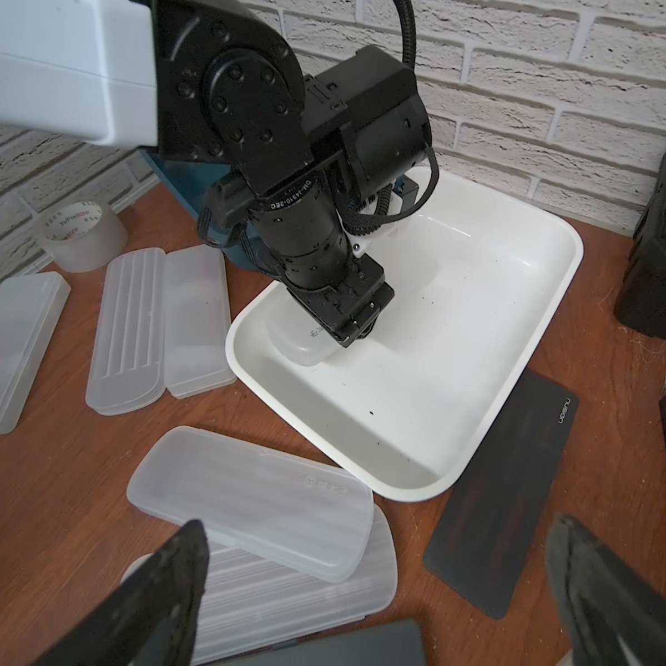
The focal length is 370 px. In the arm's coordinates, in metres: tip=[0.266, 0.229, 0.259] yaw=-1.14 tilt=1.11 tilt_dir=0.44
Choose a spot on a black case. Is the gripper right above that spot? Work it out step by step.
Black case: at (501, 489)
Where the gripper would land: (389, 597)
Error right in the picture ≈ 0.097 m
Error up in the picture ≈ 0.072 m
Picture right, in the arm's axes = (cos(yaw), sin(yaw)) = (cos(-1.14), sin(-1.14)) = (0.418, -0.909)
Picture up, in the arm's axes = (-sin(yaw), cos(yaw)) = (0.909, 0.418)
Move = error right * picture right + error up * picture up = 0.097 * (0.418, -0.909) + 0.072 * (0.909, 0.418) = (0.106, -0.058) m
New position = tip + move = (0.266, 0.229) + (0.106, -0.058) = (0.372, 0.171) m
Length of the move = sqrt(0.106^2 + (-0.058)^2) = 0.121 m
Lined up (within 0.02 m)? 0.121 >= 0.02, so no
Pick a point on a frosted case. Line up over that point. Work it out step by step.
Frosted case: at (298, 345)
Where the gripper would land: (389, 597)
Error right in the picture ≈ -0.093 m
Error up in the picture ≈ 0.201 m
Picture right, in the arm's axes = (cos(yaw), sin(yaw)) = (cos(-1.14), sin(-1.14)) = (0.418, -0.909)
Picture up, in the arm's axes = (-sin(yaw), cos(yaw)) = (0.909, 0.418)
Move = error right * picture right + error up * picture up = -0.093 * (0.418, -0.909) + 0.201 * (0.909, 0.418) = (0.144, 0.169) m
New position = tip + move = (0.266, 0.229) + (0.144, 0.169) = (0.410, 0.398) m
Length of the move = sqrt(0.144^2 + 0.169^2) = 0.222 m
Already lined up (within 0.02 m)? 0.222 >= 0.02, so no
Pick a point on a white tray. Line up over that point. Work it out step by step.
White tray: at (443, 403)
Where the gripper would land: (389, 597)
Error right in the picture ≈ 0.056 m
Error up in the picture ≈ 0.155 m
Picture right, in the arm's axes = (cos(yaw), sin(yaw)) = (cos(-1.14), sin(-1.14)) = (0.418, -0.909)
Picture up, in the arm's axes = (-sin(yaw), cos(yaw)) = (0.909, 0.418)
Move = error right * picture right + error up * picture up = 0.056 * (0.418, -0.909) + 0.155 * (0.909, 0.418) = (0.164, 0.014) m
New position = tip + move = (0.266, 0.229) + (0.164, 0.014) = (0.430, 0.243) m
Length of the move = sqrt(0.164^2 + 0.014^2) = 0.165 m
Already lined up (within 0.02 m)? 0.165 >= 0.02, so no
